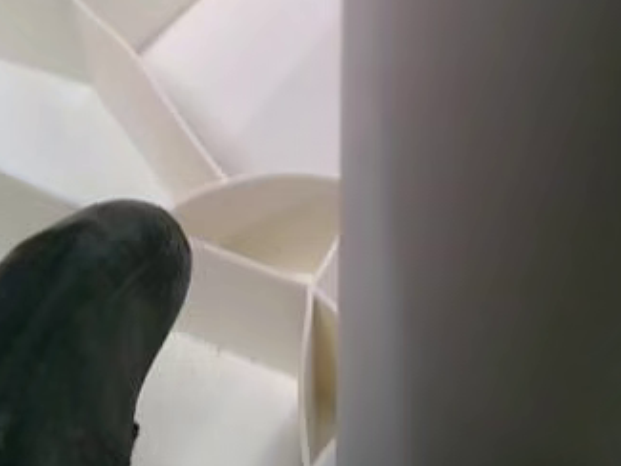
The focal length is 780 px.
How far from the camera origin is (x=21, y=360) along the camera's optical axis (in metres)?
0.064

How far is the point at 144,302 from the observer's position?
81 millimetres

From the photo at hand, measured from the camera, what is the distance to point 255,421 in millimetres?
133

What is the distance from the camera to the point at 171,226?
9.0cm

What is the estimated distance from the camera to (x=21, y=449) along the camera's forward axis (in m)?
0.061

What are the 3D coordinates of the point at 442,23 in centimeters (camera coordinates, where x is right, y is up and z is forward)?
(0.9, 1.5, 5.3)

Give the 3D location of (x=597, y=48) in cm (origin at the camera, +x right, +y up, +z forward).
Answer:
(1.8, 1.2, 4.8)

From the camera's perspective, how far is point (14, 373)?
0.208ft

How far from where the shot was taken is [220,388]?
13.7 cm

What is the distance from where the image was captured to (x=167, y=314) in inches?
3.35

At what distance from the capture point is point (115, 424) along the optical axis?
0.240 ft
